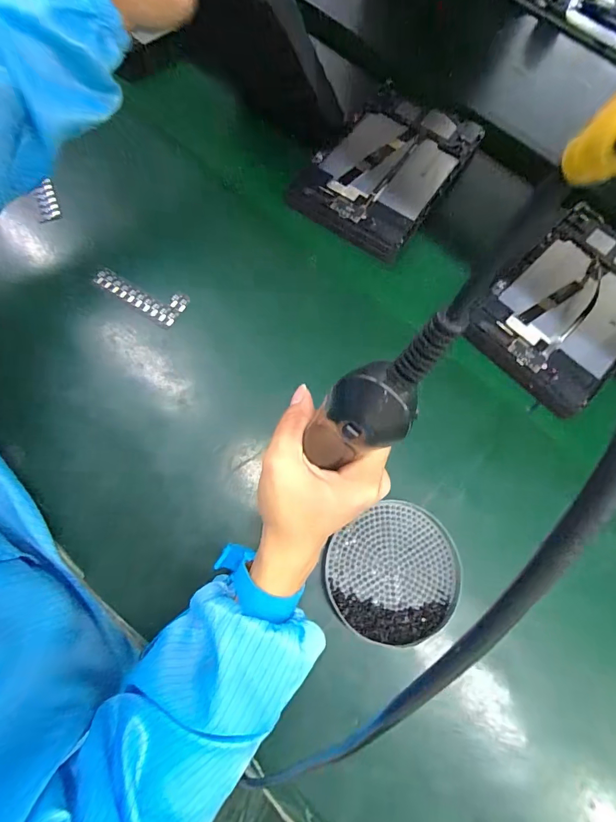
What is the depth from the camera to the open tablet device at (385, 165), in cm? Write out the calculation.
Opposite edges: (434, 108), (334, 233)
Real size across the line of sight: about 19.2 cm
Apparent size = sqrt((434 - 334)^2 + (233 - 108)^2) = 160 px
Focal length: about 390 px
Depth = focal length * real size / apparent size = 390 * 19.2 / 160 = 46.8 cm
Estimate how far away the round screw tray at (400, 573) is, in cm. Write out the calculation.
Opposite edges: (392, 499), (392, 646)
Real size across the line of sight: about 12.6 cm
Apparent size = 646 - 499 = 147 px
Depth = focal length * real size / apparent size = 390 * 12.6 / 147 = 33.4 cm
